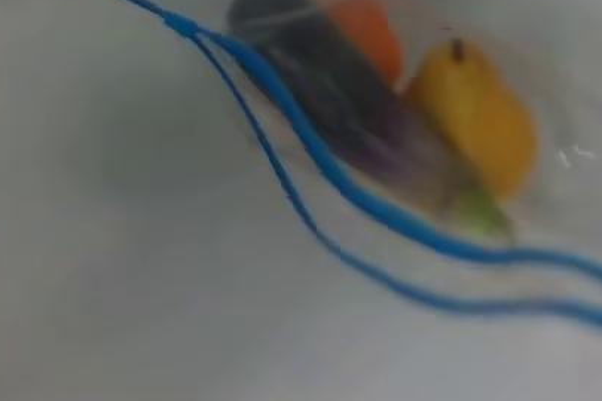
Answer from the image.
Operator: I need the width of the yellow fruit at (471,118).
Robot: 42 mm
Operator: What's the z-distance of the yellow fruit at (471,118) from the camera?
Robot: 440 mm
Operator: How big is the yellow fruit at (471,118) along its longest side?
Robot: 84 mm
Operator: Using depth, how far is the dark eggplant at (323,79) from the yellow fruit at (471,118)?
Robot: 75 mm
